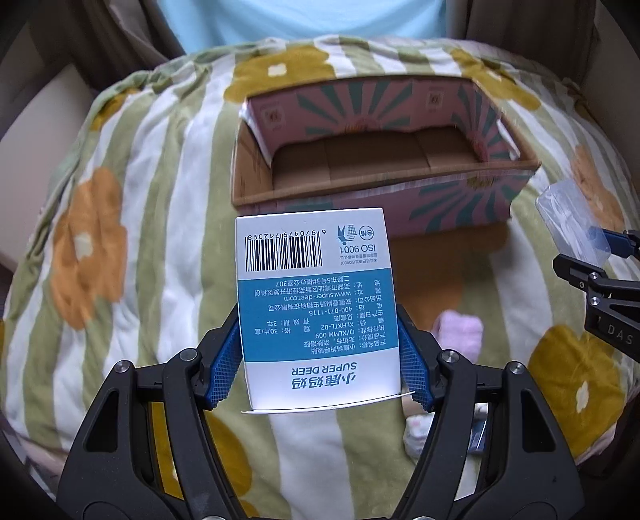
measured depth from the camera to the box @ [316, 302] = 0.099 m
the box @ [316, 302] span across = 0.066 m
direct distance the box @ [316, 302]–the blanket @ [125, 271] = 0.344 m
